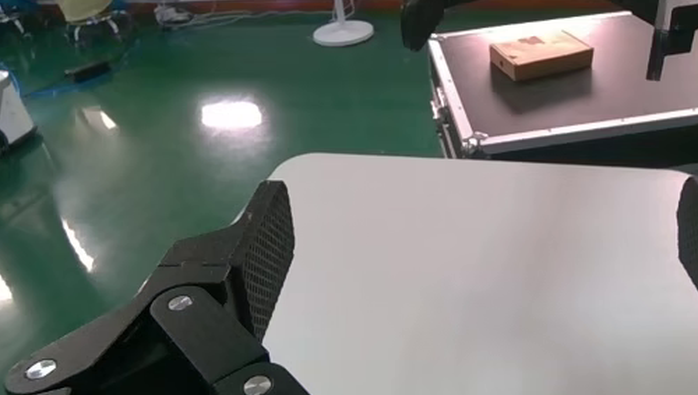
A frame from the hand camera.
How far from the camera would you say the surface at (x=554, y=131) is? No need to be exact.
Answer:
131 cm
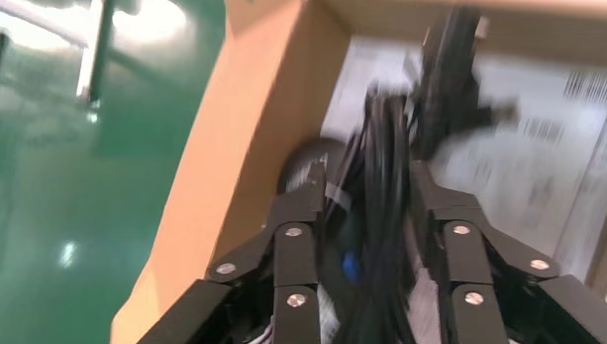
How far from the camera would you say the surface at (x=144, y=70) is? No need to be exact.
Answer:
143 cm
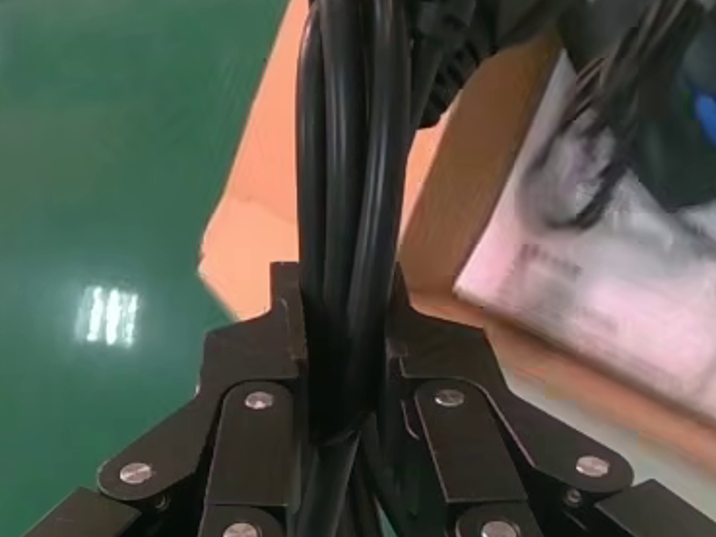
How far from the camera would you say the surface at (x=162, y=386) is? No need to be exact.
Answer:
126 cm
